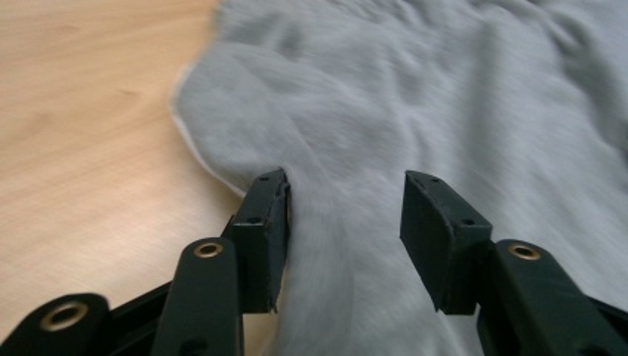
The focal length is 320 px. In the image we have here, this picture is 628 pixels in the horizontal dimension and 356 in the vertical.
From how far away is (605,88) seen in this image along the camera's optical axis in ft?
0.783

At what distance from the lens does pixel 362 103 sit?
0.191 meters

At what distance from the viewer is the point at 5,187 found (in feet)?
0.478

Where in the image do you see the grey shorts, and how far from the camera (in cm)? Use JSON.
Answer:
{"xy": [413, 111], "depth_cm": 20.0}

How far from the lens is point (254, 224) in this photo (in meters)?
0.072

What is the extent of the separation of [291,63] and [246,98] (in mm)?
43

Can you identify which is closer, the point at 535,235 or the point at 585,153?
the point at 535,235

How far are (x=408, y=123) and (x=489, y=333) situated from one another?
145 millimetres

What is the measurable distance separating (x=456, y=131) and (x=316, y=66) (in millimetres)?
97

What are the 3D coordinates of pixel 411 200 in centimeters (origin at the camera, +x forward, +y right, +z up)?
(9.7, 2.9, -0.7)

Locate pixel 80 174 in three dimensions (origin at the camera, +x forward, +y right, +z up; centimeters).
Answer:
(15.3, -11.2, 0.2)

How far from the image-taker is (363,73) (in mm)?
206

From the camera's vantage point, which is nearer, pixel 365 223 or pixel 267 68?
pixel 365 223

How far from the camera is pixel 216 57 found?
0.602 ft

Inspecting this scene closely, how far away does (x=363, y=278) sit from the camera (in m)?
0.139

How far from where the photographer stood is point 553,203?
0.190 metres

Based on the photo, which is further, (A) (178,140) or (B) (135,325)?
(A) (178,140)

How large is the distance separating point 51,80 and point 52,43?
0.028m
